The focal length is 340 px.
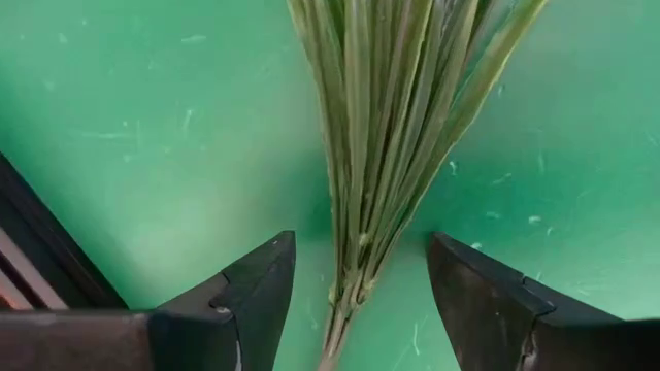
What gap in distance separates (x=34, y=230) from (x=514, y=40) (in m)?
0.172

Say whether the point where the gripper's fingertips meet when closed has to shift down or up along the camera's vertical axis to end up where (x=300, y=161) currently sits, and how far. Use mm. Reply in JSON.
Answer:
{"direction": "up", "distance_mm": 28}

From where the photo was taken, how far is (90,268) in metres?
0.128

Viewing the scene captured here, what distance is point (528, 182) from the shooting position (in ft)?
0.331

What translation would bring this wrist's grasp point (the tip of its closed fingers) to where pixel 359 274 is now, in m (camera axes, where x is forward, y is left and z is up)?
(0.001, 0.001, -0.009)

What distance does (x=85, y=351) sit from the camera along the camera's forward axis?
36 mm

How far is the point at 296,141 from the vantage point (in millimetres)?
110

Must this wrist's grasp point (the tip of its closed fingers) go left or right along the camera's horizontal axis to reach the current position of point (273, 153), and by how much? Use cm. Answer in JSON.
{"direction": "left", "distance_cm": 3.0}

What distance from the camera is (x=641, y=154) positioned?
94 millimetres

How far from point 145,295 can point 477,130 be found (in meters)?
0.135

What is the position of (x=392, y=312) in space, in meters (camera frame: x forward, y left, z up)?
(0.120, -0.021, -0.044)

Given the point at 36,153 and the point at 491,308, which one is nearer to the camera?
the point at 491,308

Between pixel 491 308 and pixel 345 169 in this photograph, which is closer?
pixel 491 308

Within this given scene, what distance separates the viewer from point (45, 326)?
0.035 m

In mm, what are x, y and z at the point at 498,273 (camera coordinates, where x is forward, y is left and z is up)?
(74, -37, -19)

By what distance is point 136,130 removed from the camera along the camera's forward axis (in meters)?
0.115

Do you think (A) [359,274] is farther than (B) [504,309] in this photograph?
Yes

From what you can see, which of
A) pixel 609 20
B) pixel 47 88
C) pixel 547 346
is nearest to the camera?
pixel 547 346

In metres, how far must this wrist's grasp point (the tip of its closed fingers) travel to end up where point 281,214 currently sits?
0.031

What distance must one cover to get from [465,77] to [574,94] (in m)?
0.031

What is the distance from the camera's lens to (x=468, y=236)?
0.107m

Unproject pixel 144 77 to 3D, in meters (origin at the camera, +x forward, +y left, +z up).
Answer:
(0.111, 0.063, 0.037)

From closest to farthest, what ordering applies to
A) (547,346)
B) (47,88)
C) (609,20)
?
(547,346) < (609,20) < (47,88)

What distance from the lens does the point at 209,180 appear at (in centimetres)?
11.6

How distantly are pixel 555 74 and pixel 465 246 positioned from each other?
0.055 meters
